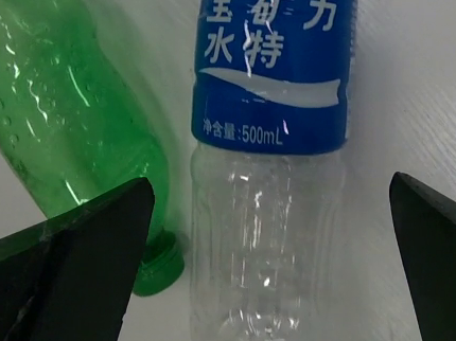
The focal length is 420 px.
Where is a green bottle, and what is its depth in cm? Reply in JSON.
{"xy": [72, 131], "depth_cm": 16.9}
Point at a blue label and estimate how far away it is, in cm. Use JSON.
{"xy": [277, 21], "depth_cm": 14.0}
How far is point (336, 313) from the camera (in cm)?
21.9
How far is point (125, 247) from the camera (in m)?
0.12
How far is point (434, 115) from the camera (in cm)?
19.6
